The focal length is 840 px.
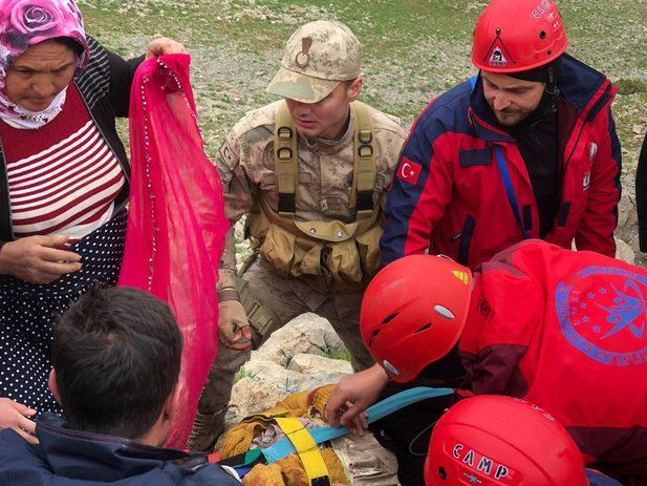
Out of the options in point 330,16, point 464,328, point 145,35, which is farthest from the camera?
point 330,16

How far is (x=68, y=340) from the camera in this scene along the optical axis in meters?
2.48

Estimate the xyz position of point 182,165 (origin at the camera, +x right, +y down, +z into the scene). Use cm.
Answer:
(-70, -39, 420)

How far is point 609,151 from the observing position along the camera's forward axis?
457cm

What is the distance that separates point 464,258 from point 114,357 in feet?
8.66

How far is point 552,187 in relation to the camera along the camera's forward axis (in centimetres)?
451

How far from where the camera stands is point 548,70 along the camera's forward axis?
4.23 metres

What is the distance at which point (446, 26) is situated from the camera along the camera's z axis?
31.5 metres

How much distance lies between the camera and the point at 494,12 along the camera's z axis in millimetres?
4211

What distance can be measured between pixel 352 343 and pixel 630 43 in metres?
30.5

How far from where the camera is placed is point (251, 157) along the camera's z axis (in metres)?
4.58

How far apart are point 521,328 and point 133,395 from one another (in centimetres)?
150

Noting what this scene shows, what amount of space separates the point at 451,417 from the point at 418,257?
78 cm

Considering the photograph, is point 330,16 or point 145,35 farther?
point 330,16

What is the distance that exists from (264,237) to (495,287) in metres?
1.92

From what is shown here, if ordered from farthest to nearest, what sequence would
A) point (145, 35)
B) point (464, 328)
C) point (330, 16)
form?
point (330, 16)
point (145, 35)
point (464, 328)

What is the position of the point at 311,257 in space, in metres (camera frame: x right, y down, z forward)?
(-0.06, 0.08, 4.73)

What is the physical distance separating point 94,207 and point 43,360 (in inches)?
28.8

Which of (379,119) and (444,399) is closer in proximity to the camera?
(444,399)

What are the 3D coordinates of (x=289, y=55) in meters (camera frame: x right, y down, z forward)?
(-0.18, -1.00, 4.48)

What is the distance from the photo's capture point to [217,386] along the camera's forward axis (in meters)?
4.83

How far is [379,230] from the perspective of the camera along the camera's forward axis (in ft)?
15.9
